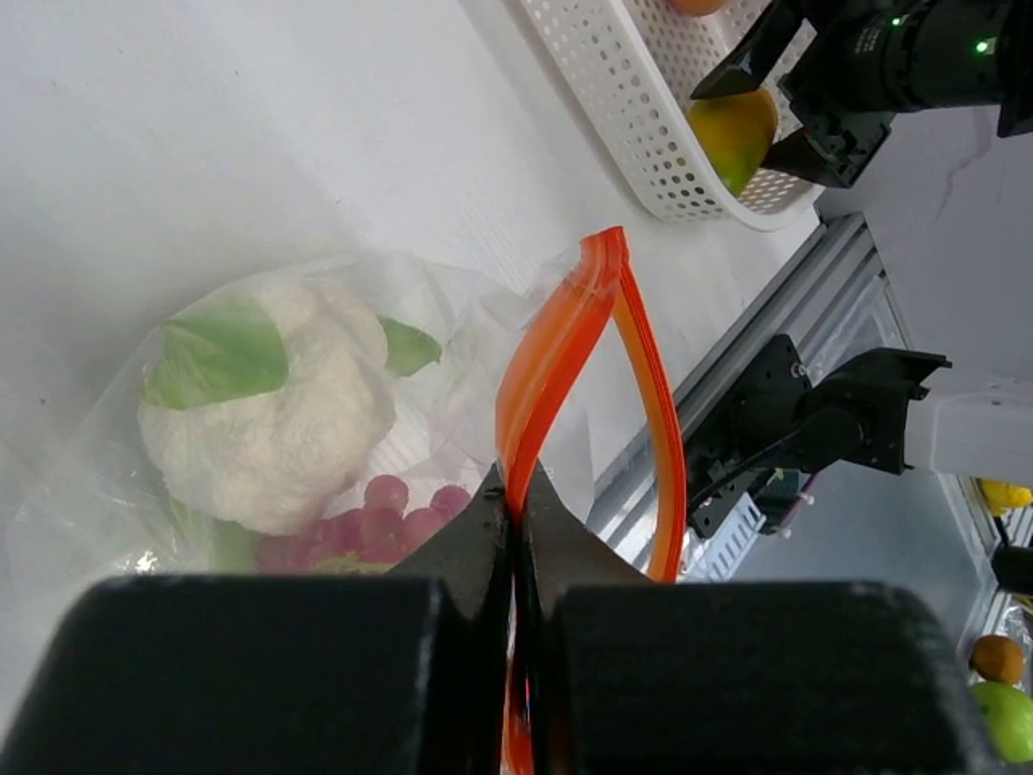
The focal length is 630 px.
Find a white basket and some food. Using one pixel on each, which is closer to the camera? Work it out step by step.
White basket: at (633, 57), depth: about 36.9 cm
Food: at (998, 661), depth: about 74.3 cm
Depths: 36.9 < 74.3
Closer to the camera: white basket
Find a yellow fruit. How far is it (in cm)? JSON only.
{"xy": [998, 499], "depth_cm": 80.2}
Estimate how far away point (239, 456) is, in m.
0.254
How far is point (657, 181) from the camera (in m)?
0.434
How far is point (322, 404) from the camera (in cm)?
25.9
